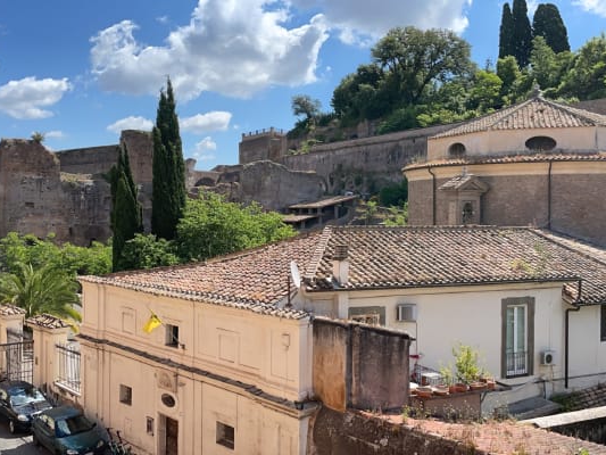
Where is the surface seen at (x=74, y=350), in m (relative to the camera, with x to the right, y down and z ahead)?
(-6.40, 3.46, 18.46)

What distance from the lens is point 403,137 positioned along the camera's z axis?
62.6m

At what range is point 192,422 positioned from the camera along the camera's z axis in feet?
43.0

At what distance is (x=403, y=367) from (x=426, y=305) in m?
4.34

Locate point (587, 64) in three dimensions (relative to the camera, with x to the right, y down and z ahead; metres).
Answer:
(24.11, -13.85, 57.47)

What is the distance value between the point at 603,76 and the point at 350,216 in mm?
23461

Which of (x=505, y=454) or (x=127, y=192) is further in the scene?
(x=127, y=192)

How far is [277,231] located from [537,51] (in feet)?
142

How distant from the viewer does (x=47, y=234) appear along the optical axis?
47877 mm

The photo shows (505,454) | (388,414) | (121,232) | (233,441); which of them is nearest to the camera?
(505,454)

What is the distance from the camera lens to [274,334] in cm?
1111

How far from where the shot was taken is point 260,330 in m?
11.5

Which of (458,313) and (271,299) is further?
(458,313)

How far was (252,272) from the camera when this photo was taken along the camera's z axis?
49.0 feet

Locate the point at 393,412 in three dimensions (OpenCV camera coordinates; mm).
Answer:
(1383, 2813, 10203)

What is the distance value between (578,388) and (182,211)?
19.9m

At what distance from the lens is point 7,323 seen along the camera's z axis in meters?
20.9

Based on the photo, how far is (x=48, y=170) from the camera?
48404 mm

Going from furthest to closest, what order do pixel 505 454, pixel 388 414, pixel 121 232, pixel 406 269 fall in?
pixel 121 232 > pixel 406 269 > pixel 388 414 > pixel 505 454

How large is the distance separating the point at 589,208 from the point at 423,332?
11434 mm

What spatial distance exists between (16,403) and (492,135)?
18.2m

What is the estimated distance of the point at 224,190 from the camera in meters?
57.3

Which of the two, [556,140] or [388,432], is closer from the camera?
[388,432]
